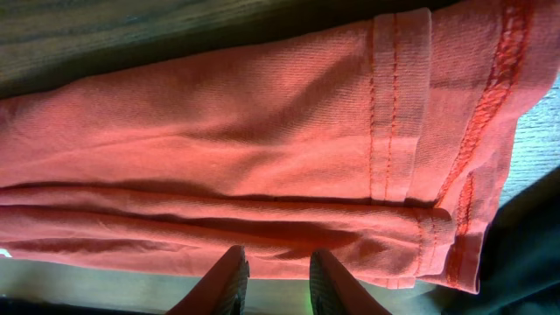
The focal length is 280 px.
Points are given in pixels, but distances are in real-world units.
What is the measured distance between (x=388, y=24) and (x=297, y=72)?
29mm

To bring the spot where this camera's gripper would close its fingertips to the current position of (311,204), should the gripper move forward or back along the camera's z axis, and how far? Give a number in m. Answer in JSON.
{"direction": "forward", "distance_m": 0.040}

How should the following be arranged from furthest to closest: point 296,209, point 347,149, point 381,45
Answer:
point 296,209 → point 347,149 → point 381,45

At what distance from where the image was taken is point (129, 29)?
10.8cm

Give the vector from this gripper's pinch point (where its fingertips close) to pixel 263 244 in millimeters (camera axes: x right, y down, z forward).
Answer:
(-7, 11, 53)

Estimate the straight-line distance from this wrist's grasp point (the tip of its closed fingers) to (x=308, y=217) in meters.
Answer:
0.044

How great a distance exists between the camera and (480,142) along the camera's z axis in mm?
95

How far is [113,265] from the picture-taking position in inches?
8.59

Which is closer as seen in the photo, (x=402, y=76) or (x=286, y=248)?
(x=402, y=76)

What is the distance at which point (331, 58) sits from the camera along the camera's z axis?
0.087 meters

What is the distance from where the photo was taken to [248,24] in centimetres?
9.9

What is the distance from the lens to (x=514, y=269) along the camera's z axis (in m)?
0.140

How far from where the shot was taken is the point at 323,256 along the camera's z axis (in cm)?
8.3

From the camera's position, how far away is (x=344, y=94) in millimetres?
90

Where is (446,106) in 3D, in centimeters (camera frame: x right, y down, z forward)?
(5.4, -1.6, 9.0)

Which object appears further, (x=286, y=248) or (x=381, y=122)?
(x=286, y=248)

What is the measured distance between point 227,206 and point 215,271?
70mm

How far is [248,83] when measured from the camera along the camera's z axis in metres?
0.096

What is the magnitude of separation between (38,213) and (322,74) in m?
0.196

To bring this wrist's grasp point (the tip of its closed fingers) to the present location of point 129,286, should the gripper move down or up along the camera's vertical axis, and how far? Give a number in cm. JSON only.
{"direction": "down", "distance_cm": 10.3}

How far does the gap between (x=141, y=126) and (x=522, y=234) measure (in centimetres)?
17.9

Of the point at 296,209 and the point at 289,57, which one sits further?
the point at 296,209

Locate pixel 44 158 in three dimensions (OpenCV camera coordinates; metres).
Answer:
(-0.121, 0.001, 0.146)

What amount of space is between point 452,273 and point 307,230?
8.3 cm

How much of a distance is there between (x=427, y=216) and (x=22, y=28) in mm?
186

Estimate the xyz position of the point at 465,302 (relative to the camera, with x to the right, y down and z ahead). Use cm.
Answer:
(11.5, 8.9, 17.1)

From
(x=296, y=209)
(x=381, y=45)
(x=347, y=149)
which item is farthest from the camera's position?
(x=296, y=209)
